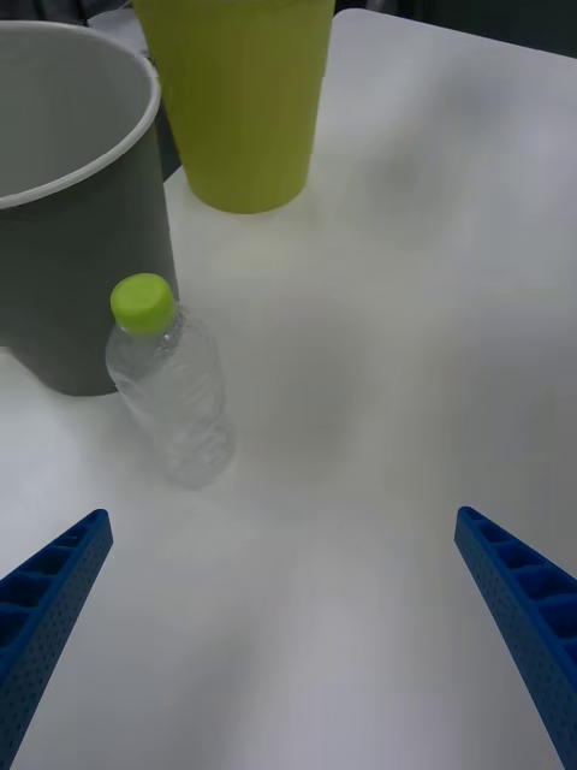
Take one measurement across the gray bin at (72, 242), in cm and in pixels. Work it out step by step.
True size ≈ 28.4 cm
Edges: (88, 29), (88, 395)
Size in the image = 395 - 29 = 366 px
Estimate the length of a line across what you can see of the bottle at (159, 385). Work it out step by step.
True size ≈ 6.3 cm
Edges: (127, 403), (217, 353)
Size in the image = √((217 - 127)² + (403 - 353)²) = 103 px
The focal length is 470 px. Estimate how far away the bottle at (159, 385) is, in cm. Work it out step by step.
Depth = focal length · true size / size in the image = 470 · 6.3 / 103 = 28.7 cm
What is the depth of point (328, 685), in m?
0.325
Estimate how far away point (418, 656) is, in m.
0.335
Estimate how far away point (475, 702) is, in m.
0.321
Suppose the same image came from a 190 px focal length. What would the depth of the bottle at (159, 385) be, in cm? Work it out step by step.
Depth = focal length · true size / size in the image = 190 · 6.3 / 103 = 11.6 cm
